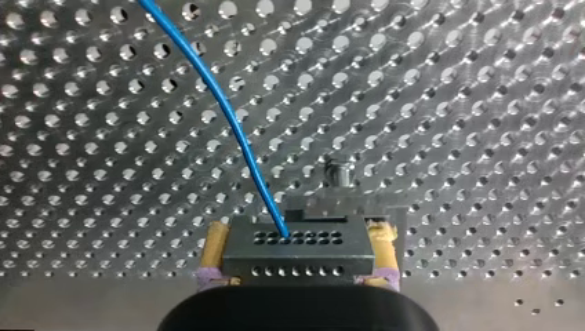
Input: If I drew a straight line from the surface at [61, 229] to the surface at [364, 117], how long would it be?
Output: around 234 mm
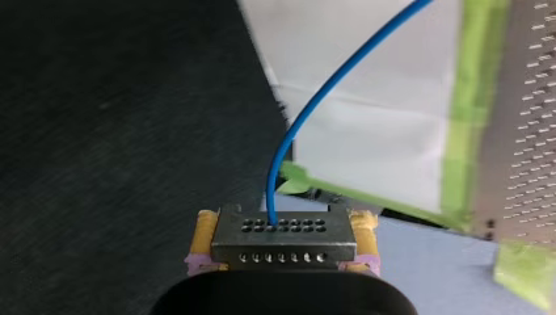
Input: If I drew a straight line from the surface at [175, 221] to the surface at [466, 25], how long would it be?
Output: around 418 mm
